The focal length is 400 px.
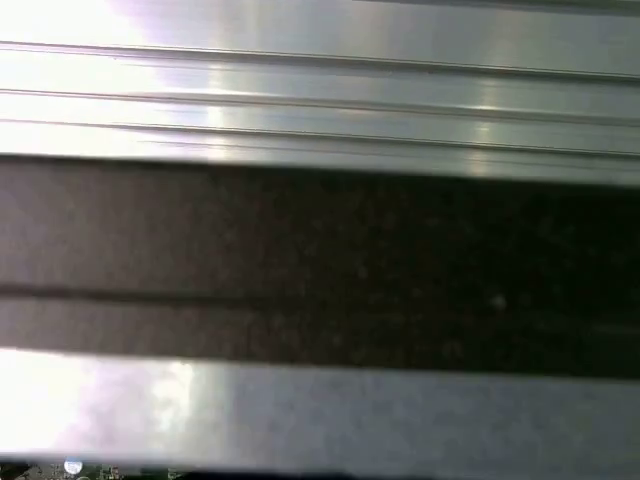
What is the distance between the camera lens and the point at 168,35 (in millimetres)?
203

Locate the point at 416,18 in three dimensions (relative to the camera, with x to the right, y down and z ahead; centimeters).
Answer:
(5.0, -11.7, 20.2)

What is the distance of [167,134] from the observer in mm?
214

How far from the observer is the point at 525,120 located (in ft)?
0.68

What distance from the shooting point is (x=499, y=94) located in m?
0.20

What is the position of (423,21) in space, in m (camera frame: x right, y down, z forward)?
(0.053, -0.115, 0.202)

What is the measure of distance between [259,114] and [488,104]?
0.12 metres

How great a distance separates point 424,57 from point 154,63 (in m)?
0.14

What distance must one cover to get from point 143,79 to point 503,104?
18.8 cm

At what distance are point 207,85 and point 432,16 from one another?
122 millimetres

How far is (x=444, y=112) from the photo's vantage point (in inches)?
8.11

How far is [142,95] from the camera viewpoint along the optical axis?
20.7cm

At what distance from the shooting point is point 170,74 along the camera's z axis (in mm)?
205

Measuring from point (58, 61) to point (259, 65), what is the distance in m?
0.11

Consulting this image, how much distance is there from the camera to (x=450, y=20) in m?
0.20

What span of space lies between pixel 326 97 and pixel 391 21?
0.05 meters

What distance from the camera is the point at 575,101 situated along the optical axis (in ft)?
0.67

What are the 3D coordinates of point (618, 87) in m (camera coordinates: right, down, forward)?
(0.155, -0.082, 0.203)
